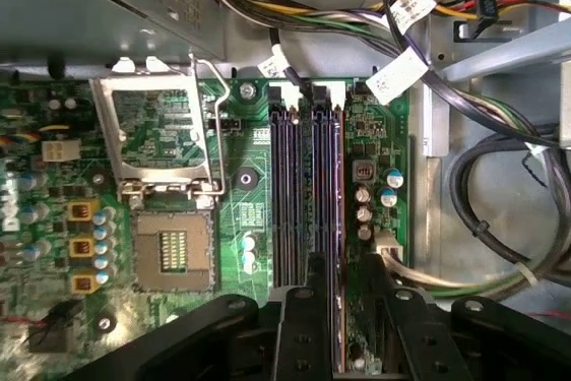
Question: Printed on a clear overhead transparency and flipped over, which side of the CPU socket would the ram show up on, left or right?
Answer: Left.

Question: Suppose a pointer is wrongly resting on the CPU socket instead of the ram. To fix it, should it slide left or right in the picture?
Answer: Right.

